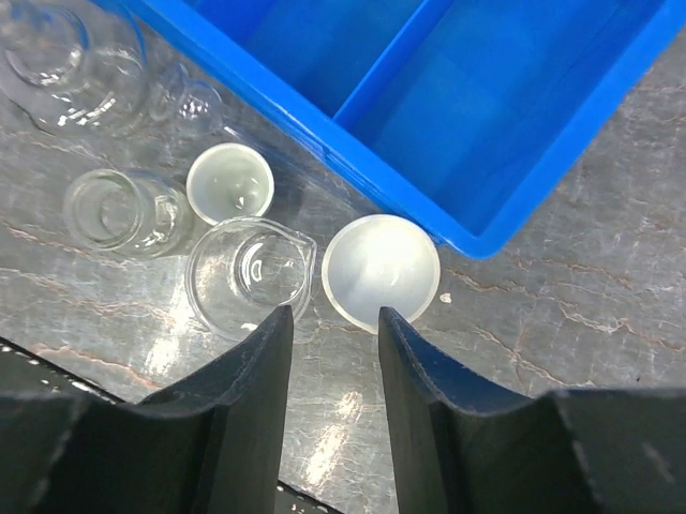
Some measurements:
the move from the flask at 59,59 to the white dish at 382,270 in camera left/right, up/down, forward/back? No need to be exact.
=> 0.16 m to the right, then 0.10 m down, then 0.04 m forward
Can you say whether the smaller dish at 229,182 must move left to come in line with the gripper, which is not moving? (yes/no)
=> no
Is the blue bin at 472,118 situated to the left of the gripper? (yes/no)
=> no
